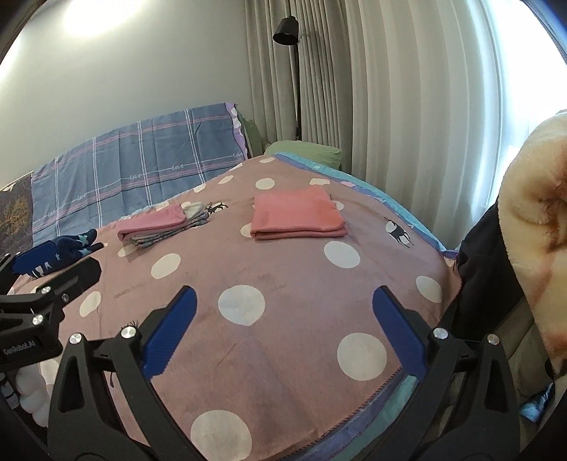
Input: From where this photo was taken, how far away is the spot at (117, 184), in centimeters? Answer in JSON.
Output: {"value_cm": 88.4}
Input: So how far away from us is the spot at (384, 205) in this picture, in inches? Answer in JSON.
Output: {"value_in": 23.3}
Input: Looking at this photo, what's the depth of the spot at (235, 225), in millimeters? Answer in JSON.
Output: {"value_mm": 482}
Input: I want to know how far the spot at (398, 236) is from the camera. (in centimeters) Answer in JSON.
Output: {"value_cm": 47.8}
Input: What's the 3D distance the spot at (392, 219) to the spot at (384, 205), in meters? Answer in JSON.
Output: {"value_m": 0.067}
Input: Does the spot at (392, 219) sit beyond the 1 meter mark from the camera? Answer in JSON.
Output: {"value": false}
